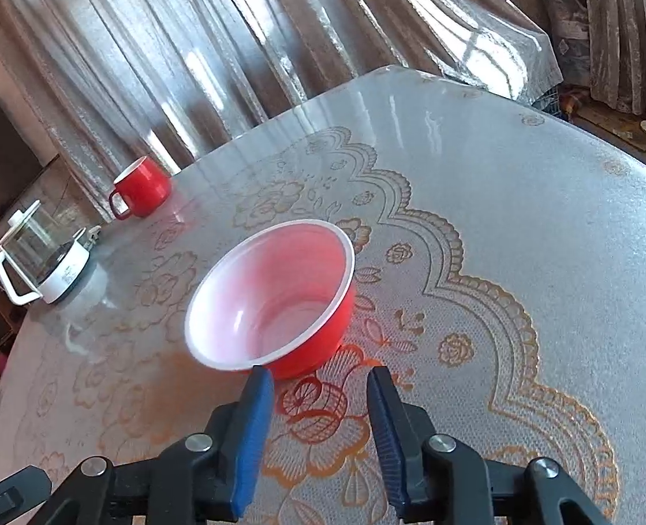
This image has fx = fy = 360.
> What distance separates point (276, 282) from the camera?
251 millimeters
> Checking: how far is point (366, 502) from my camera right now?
143 millimeters
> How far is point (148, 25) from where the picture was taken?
1203 millimeters
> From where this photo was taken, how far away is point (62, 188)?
1579 millimeters
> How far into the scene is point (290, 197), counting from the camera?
385 millimeters
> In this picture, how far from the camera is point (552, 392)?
143 millimeters
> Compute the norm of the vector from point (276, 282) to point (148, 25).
1638 millimeters
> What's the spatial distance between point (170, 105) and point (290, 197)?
1440 millimeters
